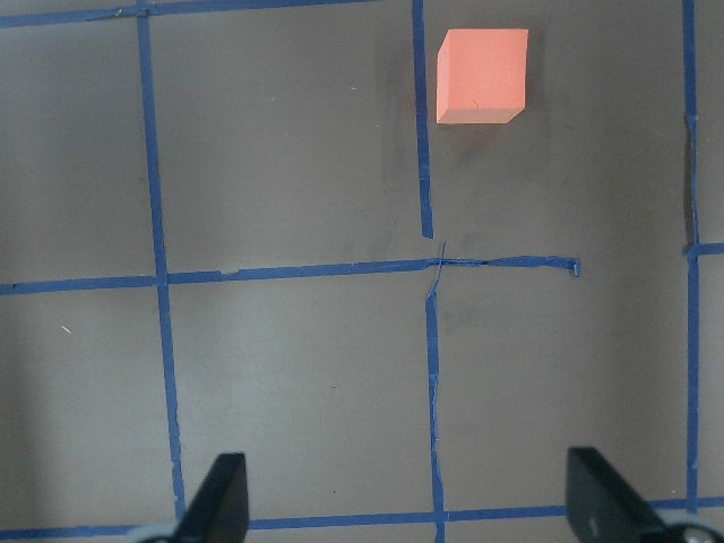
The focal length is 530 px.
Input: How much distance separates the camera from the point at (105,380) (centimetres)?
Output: ~48.8 centimeters.
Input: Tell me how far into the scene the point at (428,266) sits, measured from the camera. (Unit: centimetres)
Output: ~47.6 centimeters.
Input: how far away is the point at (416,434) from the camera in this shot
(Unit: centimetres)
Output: ~48.9 centimeters.
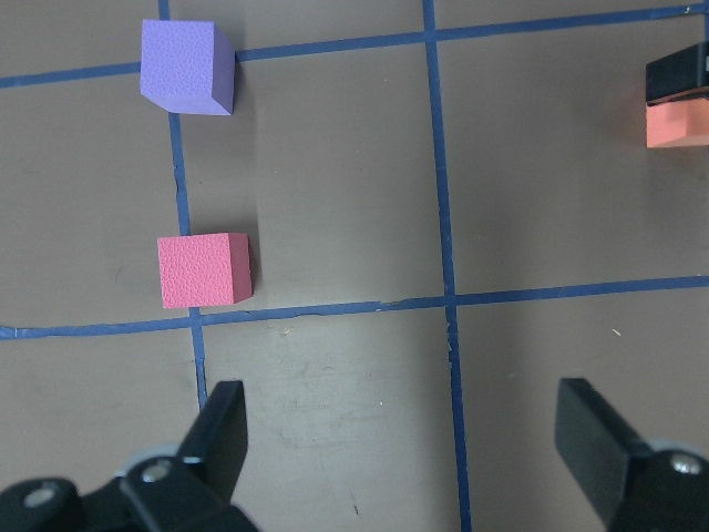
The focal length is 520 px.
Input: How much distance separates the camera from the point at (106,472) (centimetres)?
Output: ~50.2 centimeters.
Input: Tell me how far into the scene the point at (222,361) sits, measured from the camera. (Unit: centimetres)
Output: ~49.0 centimeters.
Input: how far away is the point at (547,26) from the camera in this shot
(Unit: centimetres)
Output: ~45.6 centimeters.
